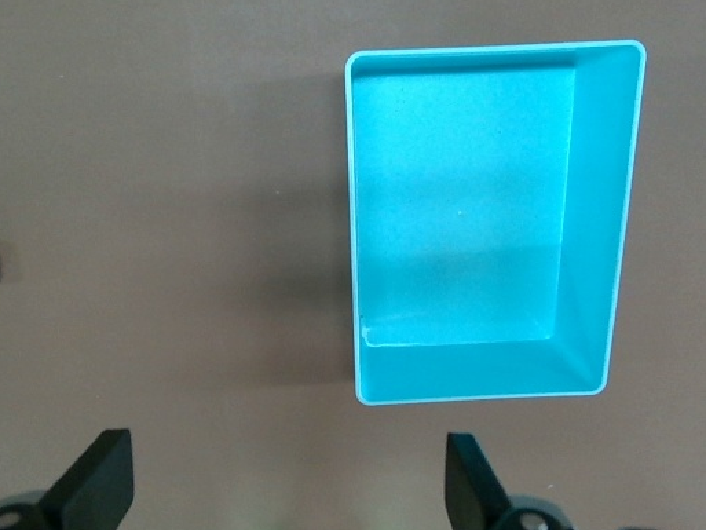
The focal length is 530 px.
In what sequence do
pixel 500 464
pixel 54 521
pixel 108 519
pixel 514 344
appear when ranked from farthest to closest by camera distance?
pixel 500 464 → pixel 514 344 → pixel 108 519 → pixel 54 521

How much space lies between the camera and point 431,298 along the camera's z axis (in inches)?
23.28

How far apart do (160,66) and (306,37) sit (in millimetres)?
144

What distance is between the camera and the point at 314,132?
1.740 feet

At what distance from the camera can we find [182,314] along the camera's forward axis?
1.916 ft

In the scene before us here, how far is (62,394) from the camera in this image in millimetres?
608

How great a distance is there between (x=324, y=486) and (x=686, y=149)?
1.825ft

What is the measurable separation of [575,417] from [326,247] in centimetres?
36.5

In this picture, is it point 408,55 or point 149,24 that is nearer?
point 408,55

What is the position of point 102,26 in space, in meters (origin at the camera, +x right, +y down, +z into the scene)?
(-0.239, -0.227, 0.489)

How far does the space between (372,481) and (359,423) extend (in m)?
0.086

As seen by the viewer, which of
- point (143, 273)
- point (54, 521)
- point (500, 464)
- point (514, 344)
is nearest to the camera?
point (54, 521)

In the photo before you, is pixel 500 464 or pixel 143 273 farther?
pixel 500 464

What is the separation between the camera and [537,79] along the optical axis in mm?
524

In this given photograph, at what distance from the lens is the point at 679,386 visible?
2.107 feet

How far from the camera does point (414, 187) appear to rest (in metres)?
0.552

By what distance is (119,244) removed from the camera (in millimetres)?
556

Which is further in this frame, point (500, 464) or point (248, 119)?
point (500, 464)

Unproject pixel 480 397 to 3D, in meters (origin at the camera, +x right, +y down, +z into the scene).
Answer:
(0.121, 0.125, 0.514)

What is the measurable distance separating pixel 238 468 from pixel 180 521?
11.2 centimetres

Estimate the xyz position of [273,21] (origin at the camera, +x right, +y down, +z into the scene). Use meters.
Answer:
(-0.076, -0.232, 0.496)

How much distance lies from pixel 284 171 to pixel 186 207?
0.109m

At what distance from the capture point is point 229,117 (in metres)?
0.521
